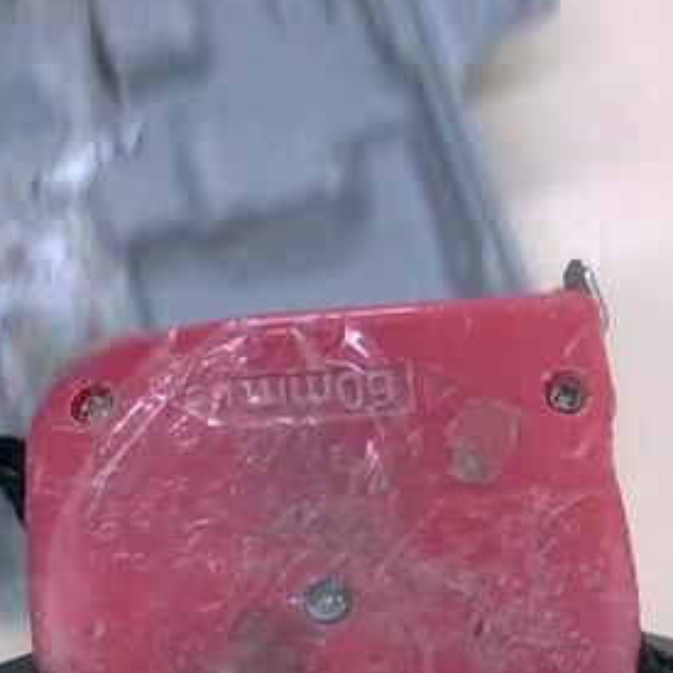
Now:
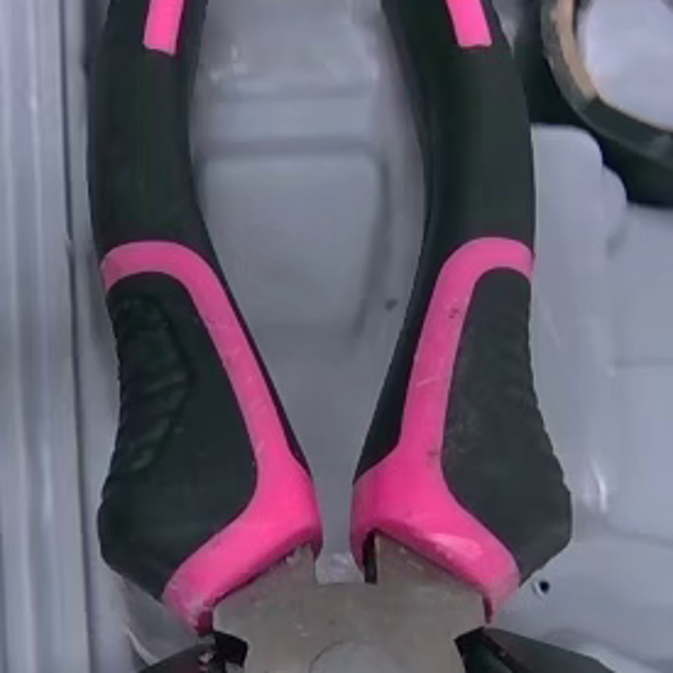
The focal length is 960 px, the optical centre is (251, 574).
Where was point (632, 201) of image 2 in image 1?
out of view
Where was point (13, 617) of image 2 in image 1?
out of view
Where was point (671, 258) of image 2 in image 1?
out of view
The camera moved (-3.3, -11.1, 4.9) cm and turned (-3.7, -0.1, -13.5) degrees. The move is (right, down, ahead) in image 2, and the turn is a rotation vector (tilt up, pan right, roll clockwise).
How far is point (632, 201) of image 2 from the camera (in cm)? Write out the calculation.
In image 1: out of view, so can't triangulate
Depth ~ 14.0 cm
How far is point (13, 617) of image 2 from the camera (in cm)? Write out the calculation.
In image 1: out of view, so can't triangulate
Depth ~ 12.9 cm
